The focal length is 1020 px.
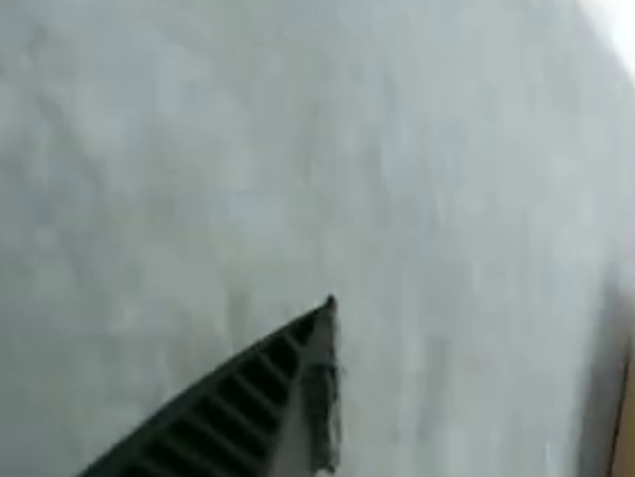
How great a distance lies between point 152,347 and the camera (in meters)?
0.222

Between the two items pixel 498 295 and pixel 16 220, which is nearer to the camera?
pixel 16 220

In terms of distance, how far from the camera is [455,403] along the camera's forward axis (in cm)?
30.0

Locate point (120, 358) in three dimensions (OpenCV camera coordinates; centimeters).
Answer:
(-4.0, 2.5, 21.5)

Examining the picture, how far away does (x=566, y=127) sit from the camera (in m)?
0.403

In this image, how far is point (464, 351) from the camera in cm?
30.9

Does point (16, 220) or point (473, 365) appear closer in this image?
point (16, 220)

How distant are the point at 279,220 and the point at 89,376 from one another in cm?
7.0

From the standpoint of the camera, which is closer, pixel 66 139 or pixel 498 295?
pixel 66 139

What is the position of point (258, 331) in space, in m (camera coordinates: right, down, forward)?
(-0.014, 0.022, 0.246)

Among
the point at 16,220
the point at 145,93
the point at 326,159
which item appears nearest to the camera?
the point at 16,220

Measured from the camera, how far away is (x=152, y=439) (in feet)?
0.354

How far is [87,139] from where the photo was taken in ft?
0.728

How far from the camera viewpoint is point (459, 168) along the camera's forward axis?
334mm

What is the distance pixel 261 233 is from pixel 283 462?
14.7cm

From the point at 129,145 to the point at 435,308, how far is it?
114 mm

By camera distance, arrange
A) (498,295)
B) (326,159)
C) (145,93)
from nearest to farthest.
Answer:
(145,93)
(326,159)
(498,295)

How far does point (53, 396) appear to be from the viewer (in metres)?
0.202

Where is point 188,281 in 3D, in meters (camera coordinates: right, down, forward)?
(-0.029, 0.010, 0.233)

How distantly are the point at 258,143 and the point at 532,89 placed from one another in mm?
164

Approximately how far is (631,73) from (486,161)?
16.1cm

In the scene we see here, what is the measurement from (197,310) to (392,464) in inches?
2.91

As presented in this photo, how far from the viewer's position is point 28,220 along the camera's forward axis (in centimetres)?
20.6
